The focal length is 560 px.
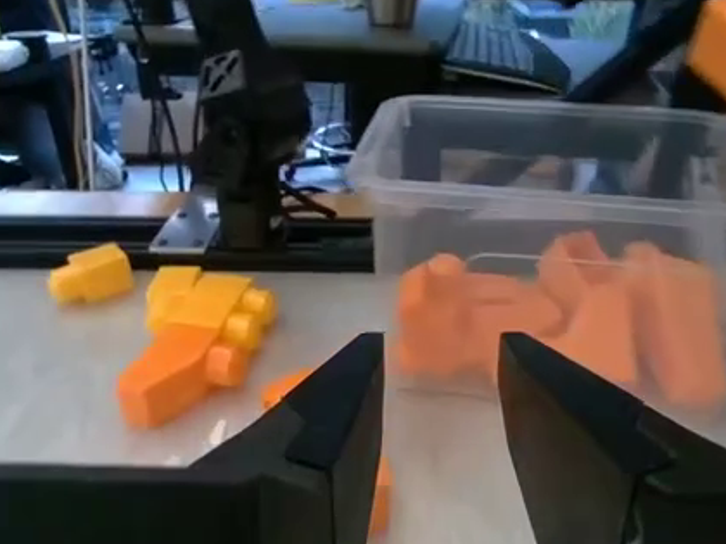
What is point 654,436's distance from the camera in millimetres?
64

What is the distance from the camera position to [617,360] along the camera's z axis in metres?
0.332

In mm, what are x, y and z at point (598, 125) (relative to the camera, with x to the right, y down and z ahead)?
(179, -111, 418)

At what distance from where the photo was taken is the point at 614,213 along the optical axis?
26.6 centimetres

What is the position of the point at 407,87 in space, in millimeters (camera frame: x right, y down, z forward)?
(57, -237, 711)

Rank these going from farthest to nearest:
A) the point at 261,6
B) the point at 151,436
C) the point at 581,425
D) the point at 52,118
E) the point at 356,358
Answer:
the point at 52,118
the point at 261,6
the point at 151,436
the point at 356,358
the point at 581,425

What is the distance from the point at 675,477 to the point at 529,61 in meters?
0.874

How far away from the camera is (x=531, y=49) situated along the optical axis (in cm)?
91.2

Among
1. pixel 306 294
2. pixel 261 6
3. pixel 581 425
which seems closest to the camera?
pixel 581 425

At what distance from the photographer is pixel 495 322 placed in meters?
0.340

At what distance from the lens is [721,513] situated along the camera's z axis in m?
0.045

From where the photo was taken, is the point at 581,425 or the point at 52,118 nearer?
the point at 581,425

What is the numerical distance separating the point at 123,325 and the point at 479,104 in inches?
12.46

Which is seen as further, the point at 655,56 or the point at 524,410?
the point at 655,56

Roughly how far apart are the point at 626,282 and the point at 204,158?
1.067ft

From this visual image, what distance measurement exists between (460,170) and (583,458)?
0.396 metres

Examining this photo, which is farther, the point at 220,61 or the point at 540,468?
the point at 220,61

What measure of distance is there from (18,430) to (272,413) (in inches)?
13.14

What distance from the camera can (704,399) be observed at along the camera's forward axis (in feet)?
1.098

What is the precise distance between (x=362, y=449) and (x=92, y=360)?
364 mm

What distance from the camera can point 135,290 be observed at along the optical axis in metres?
0.460

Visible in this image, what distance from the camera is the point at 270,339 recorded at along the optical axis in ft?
1.336

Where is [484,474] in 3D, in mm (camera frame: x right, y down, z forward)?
(67, 111, 307)
